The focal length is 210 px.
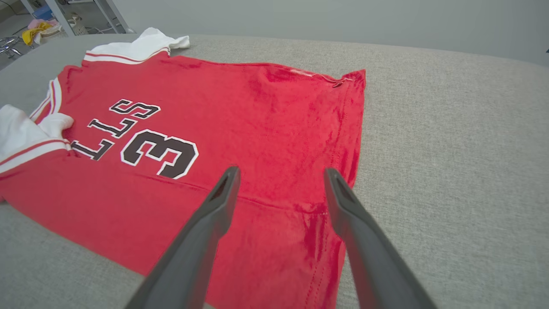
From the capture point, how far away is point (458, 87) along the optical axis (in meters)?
0.234

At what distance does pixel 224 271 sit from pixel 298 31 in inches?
21.98

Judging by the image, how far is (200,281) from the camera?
62 mm

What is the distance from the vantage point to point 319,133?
20.5cm

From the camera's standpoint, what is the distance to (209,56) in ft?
1.035

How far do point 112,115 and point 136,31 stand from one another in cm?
66.2

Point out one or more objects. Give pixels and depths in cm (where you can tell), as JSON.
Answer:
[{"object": "garment", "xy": [257, 116], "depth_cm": 22.6}, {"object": "yellow cloth", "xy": [34, 30]}]

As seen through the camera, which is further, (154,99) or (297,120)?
(154,99)

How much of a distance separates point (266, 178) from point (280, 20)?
19.43 inches

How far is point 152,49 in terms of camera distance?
0.328m

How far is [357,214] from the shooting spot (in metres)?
0.078

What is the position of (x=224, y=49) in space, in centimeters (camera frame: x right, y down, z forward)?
(-7.6, -16.4, 32.7)

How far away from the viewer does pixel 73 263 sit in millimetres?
172

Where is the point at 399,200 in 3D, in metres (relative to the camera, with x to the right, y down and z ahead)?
(0.100, 0.037, 0.167)

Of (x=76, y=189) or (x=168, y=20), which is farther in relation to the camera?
(x=168, y=20)

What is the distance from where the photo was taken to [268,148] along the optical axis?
0.662 ft

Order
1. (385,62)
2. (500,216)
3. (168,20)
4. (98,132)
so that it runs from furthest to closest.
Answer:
(168,20) > (385,62) > (98,132) > (500,216)

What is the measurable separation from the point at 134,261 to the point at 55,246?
0.089 metres
